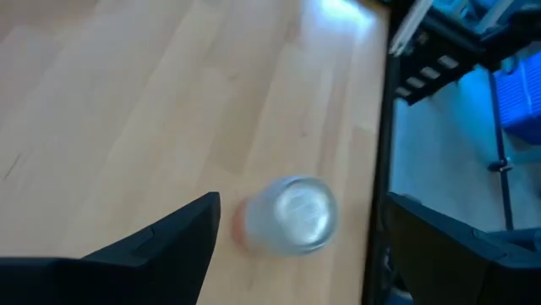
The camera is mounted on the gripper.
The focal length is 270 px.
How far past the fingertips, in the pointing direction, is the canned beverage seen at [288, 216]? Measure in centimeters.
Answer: Around 7.9 centimeters to go.
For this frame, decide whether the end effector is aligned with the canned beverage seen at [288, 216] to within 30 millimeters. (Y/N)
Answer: N
